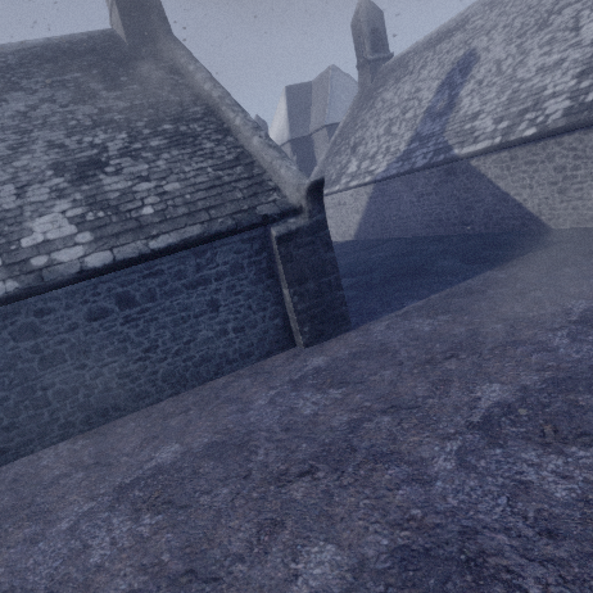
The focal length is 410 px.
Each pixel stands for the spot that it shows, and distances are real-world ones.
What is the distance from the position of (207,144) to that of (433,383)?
23.6ft

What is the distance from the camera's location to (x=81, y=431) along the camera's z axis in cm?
740

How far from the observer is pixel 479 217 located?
16.1 metres

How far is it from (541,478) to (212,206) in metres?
7.04

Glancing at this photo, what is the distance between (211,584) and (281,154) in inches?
320

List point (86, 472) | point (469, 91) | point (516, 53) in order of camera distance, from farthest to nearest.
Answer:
point (469, 91) > point (516, 53) > point (86, 472)

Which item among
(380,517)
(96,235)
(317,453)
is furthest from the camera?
(96,235)

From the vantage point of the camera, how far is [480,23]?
19.9 metres

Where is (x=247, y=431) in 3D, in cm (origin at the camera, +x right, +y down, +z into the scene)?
(-76, 206, 599)

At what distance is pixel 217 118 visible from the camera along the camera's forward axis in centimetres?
1038

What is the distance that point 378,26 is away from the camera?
89.7ft

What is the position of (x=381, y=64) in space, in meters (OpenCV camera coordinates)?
(5.14, -14.11, 27.51)

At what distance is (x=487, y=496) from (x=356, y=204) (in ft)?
66.6

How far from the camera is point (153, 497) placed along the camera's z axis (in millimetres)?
4933

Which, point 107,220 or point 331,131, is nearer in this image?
point 107,220

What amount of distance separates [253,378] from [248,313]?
4.60 feet

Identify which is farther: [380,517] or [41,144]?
[41,144]

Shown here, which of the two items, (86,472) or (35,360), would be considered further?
(35,360)

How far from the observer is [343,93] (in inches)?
1395

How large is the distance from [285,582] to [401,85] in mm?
24885

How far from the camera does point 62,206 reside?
802 cm

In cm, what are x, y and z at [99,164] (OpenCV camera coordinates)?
(-425, -278, 890)

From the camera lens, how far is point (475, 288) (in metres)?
9.96
